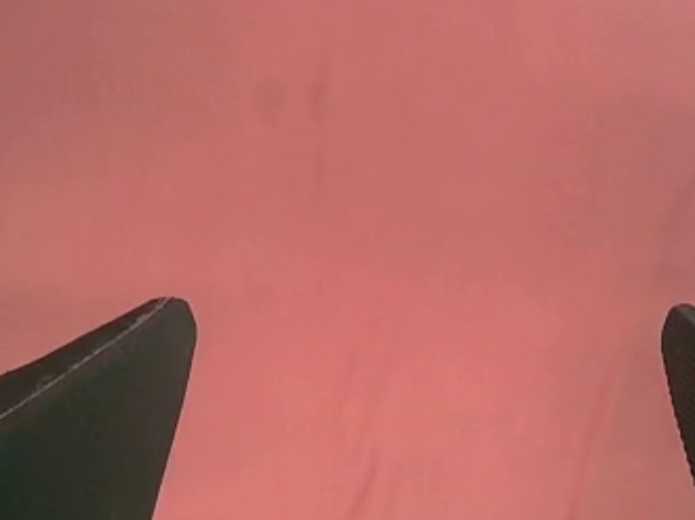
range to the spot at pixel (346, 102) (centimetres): 37.7
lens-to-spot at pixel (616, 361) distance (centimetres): 46.2
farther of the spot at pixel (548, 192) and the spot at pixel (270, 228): spot at pixel (548, 192)
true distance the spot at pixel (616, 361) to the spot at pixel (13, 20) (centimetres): 34.6
